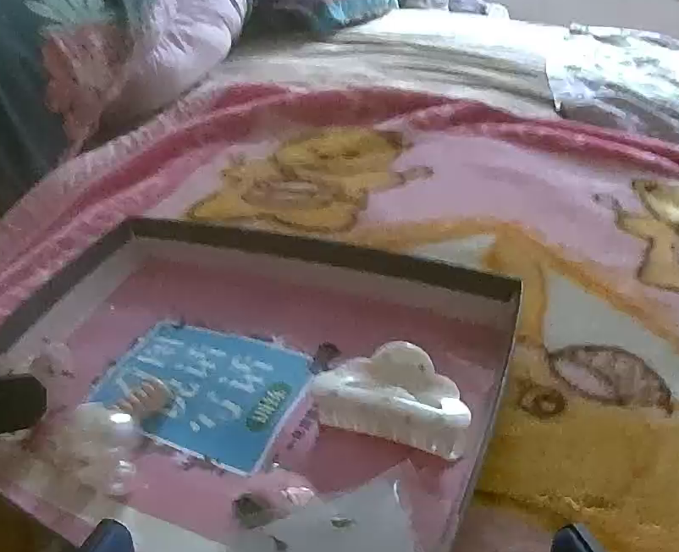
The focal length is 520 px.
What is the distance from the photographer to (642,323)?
0.996ft

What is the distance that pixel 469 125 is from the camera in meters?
0.576

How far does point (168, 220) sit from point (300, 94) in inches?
12.42

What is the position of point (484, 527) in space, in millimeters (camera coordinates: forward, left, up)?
(205, -65, -109)

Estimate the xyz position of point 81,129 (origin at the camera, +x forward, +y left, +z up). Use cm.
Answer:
(52.8, 28.8, 17.9)

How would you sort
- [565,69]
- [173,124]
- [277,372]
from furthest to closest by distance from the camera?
[565,69]
[173,124]
[277,372]

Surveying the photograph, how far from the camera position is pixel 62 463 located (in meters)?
0.211

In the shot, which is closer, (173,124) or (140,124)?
(173,124)

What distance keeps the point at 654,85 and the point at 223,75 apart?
800mm

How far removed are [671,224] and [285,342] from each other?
35.7 cm

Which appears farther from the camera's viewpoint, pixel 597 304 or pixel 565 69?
pixel 565 69

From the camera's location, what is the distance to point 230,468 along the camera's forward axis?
23.5 centimetres

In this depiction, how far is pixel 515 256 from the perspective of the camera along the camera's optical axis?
0.369 meters

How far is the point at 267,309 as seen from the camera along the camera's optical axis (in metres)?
0.336

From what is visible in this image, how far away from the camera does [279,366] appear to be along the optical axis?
28.8 cm

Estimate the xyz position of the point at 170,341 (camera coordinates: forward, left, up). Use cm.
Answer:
(31.7, 10.7, -3.9)

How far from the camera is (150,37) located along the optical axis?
57.9 centimetres

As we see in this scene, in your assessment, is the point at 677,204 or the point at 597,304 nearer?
the point at 597,304

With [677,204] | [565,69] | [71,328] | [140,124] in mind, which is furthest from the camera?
[565,69]

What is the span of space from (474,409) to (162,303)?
0.734ft

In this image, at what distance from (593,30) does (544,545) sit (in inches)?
59.98

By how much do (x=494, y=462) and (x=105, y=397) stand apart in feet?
0.723

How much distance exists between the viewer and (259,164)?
52.8 centimetres
